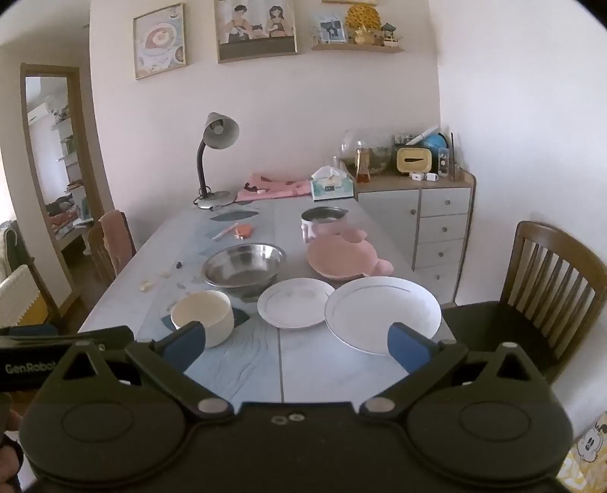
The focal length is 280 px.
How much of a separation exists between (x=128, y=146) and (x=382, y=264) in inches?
55.38

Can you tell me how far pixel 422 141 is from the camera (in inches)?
50.28

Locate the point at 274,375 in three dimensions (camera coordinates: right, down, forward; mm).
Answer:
(-36, 181, 409)

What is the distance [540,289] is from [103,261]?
1839 millimetres

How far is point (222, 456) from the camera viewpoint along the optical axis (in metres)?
0.04

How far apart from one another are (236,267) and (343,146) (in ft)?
2.89

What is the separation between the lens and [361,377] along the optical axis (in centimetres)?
38.7

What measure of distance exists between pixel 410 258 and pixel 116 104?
1.73 meters

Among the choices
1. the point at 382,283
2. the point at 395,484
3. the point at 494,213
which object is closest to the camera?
the point at 395,484

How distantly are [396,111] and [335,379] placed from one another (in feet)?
4.50

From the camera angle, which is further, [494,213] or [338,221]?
[494,213]

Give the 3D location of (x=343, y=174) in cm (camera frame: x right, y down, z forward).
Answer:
(18.3, -33.5, 109.4)

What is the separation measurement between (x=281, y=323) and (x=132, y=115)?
1.37m

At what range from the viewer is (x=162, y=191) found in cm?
137.9

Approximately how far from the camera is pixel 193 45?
103.1 centimetres

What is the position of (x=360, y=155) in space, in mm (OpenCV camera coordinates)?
(269, -442, 1149)

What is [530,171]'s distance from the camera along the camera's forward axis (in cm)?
75.9

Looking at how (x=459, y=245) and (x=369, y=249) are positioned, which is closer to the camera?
(x=369, y=249)

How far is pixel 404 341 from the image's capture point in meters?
0.11

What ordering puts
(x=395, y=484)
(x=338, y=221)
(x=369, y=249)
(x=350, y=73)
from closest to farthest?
(x=395, y=484)
(x=369, y=249)
(x=338, y=221)
(x=350, y=73)

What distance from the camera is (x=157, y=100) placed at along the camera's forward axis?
1146 mm

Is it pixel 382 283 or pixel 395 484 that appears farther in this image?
pixel 382 283

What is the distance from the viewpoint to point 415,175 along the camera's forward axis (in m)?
1.21
